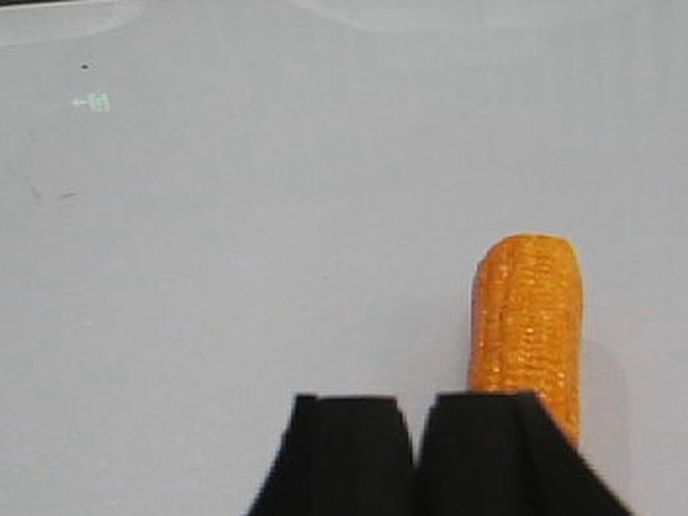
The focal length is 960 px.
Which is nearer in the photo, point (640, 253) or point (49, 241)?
point (640, 253)

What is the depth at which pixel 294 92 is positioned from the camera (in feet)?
2.137

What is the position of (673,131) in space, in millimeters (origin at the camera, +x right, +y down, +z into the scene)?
(188, -72, 536)

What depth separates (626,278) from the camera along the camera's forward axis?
0.425m

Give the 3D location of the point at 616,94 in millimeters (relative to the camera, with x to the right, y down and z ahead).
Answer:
(169, -101, 586)

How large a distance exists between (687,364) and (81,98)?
47.4cm

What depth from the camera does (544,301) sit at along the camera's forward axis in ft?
1.140

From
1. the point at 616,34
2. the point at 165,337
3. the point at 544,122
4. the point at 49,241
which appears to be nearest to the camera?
the point at 165,337

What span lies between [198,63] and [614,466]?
1.596 feet

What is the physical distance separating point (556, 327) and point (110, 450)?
6.88 inches

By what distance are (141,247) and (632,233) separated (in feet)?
0.809

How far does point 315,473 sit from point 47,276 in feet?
1.364

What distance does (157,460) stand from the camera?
1.212 ft

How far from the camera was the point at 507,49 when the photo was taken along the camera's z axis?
0.674m

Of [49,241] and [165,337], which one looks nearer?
[165,337]

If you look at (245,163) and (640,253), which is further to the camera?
(245,163)

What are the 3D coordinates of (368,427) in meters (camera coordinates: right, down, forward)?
(0.003, 0.019, 0.109)

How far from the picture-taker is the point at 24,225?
54.0 centimetres

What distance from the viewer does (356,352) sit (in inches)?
16.02

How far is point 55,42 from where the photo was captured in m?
0.804

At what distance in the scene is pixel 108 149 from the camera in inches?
24.08

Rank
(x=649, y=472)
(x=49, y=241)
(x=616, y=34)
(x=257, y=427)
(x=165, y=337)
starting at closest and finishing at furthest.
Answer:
(x=649, y=472), (x=257, y=427), (x=165, y=337), (x=49, y=241), (x=616, y=34)

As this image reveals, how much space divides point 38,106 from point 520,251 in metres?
0.436
